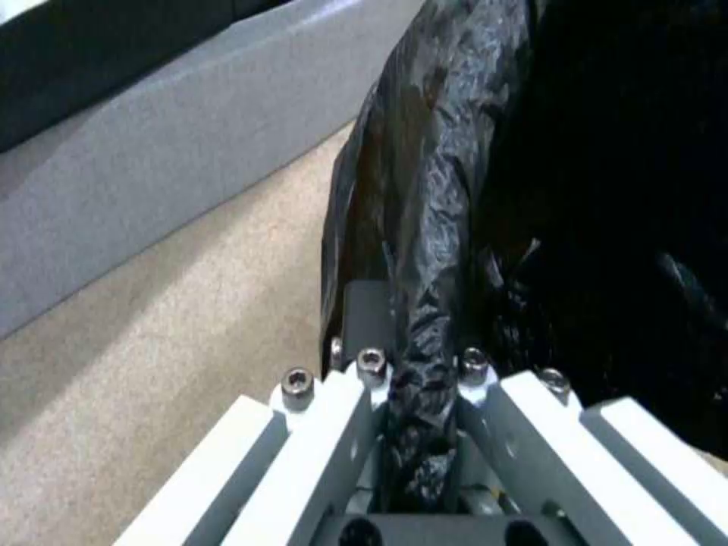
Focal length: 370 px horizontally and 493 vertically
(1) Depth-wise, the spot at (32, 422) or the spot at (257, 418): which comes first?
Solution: The spot at (257, 418).
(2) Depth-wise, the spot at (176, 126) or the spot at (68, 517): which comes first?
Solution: The spot at (68, 517).
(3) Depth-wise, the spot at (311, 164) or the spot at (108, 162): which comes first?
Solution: The spot at (108, 162).
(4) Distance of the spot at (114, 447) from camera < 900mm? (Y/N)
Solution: Y.
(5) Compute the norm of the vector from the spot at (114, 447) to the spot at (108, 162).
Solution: About 244mm.
